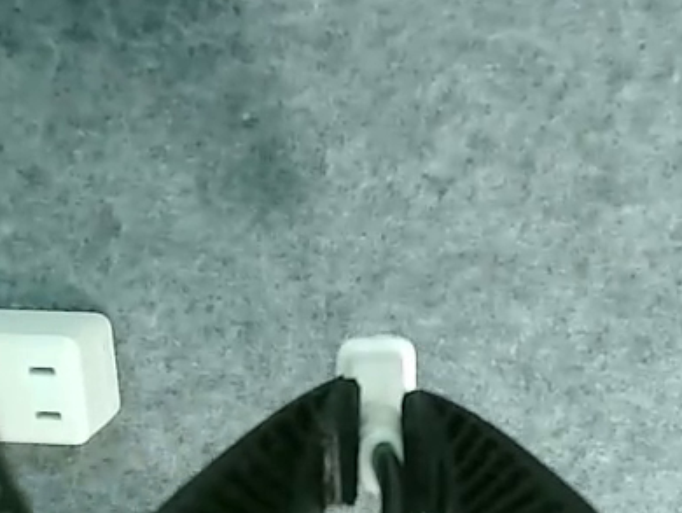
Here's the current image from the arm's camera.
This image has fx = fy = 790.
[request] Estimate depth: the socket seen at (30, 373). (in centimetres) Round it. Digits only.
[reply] 20
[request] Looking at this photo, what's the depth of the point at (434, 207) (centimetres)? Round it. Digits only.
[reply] 20
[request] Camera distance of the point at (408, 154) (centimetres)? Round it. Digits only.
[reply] 20
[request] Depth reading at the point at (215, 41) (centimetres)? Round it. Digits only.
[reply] 19
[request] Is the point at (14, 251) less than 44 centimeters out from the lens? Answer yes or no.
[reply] yes
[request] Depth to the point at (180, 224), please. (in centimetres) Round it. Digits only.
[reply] 21
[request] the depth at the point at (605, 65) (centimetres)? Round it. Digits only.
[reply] 18
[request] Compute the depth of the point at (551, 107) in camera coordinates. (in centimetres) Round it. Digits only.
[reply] 19
